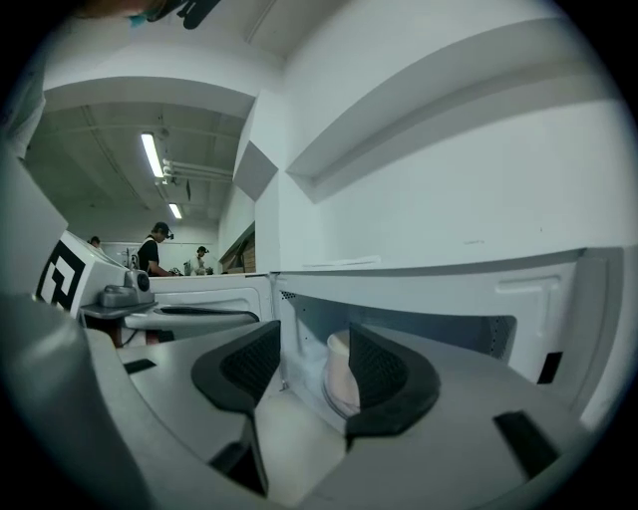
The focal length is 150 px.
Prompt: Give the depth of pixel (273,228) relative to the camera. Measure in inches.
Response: Around 26.2 in

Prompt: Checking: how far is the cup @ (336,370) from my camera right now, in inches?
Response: Around 7.3 in

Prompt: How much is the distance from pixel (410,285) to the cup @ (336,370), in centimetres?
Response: Around 18.0 cm

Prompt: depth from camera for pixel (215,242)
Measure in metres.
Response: Around 4.753 m

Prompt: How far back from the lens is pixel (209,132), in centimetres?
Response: Around 165.8 cm

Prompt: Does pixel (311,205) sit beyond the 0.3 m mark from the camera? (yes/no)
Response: Yes

